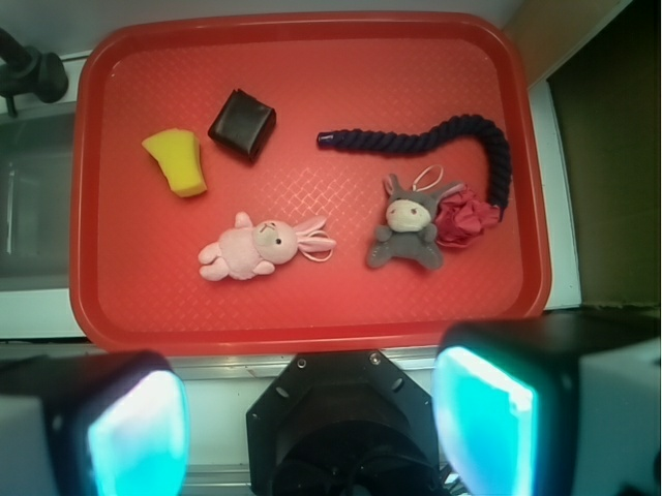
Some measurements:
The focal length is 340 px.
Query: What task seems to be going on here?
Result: A gripper seems to be positioned to pick up or sort small items on a tray.
Query: How far would I have to move to get from the yellow sponge located at (177, 162) to the spot located at (241, 124) in a straight line?
Result: ~2.4 inches
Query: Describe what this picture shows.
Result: A red tray holds two small plush toys, a yellow block that looks like a sponge, a folded black item, a dark twisted rope and a crumpled pink piece of material, with a gripper at the bottom of the view.
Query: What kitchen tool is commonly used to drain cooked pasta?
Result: A colander
Query: What depth does the camera see the point at (553, 244) at?
Result: ~12.2 inches
Query: what depth is the red tray located at (311, 329) at
Result: ~11.2 inches
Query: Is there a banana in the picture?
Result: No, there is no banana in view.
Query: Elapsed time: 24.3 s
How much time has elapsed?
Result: 24.3 seconds
